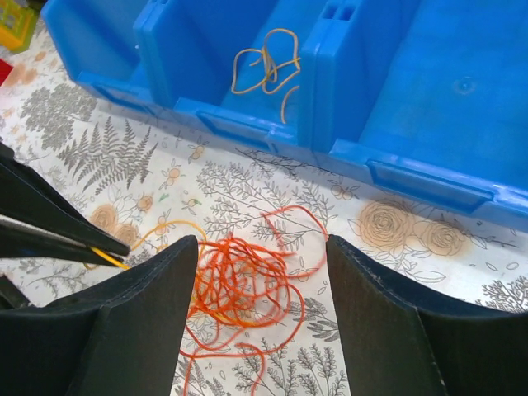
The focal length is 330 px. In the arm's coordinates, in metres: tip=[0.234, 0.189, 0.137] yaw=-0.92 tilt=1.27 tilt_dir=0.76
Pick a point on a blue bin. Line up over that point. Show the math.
Blue bin: at (407, 105)
Where the gripper would land: (315, 280)
Offset right in the picture ≈ 0.089 m
Offset up in the picture ≈ 0.141 m
Picture right, in the arm's axes = (cos(yaw), sin(yaw)) = (cos(-0.92), sin(-0.92)) = (0.606, -0.796)
Picture up, in the arm's axes = (-sin(yaw), cos(yaw)) = (0.796, 0.606)
Move = offset right · picture right + offset up · picture up = 0.089 · (0.606, -0.796) + 0.141 · (0.796, 0.606) = (0.166, 0.015) m
Goal = tip + move = (0.234, 0.189) + (0.166, 0.015) = (0.400, 0.204) m
Length of the move = √(0.166² + 0.015²) = 0.167 m
Lined up before the move (within 0.02 m)? 0.167 ≥ 0.02, so no
